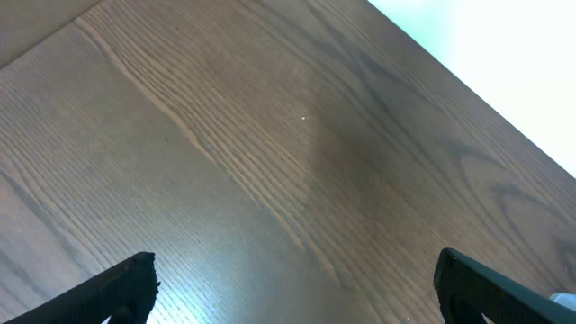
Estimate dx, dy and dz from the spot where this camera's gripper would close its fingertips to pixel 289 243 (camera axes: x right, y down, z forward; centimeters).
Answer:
(0.0, 6.8, 27.4)

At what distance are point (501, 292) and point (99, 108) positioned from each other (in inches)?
17.72

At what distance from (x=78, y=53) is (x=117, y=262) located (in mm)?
288

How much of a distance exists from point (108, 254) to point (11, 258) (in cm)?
10.5

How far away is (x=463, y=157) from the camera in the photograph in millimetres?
421

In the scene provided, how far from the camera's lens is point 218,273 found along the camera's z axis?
35.4cm

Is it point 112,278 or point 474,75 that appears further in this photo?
point 474,75

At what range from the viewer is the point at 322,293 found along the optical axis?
0.360m

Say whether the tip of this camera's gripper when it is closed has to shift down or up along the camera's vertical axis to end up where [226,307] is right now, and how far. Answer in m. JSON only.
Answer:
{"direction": "down", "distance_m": 0.139}

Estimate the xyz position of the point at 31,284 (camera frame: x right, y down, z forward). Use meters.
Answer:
(-0.295, 0.139, 0.330)

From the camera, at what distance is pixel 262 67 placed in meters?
0.422

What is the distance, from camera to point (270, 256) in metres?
0.364

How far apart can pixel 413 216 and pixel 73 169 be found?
1.460ft

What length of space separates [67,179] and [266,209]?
25.0 cm

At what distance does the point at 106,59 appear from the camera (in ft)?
1.315

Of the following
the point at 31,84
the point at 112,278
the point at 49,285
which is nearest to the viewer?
the point at 112,278

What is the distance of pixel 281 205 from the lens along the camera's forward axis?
0.379 meters

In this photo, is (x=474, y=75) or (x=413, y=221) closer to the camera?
(x=413, y=221)

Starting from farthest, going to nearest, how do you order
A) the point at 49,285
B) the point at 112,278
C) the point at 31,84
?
the point at 31,84 > the point at 49,285 > the point at 112,278

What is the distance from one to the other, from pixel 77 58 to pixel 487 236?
614mm

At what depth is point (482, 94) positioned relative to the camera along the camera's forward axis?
1.430 feet

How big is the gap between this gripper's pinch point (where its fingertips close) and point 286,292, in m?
0.289

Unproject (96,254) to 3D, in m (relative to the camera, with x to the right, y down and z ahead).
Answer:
(-0.230, 0.109, 0.344)

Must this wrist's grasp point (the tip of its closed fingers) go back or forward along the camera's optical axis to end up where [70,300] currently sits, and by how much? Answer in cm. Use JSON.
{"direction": "back", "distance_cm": 3.2}

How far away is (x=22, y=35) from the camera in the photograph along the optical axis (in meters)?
0.397

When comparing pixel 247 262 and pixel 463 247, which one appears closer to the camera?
pixel 247 262

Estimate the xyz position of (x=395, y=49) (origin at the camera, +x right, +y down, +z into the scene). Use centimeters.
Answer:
(16.4, -17.6, 45.1)
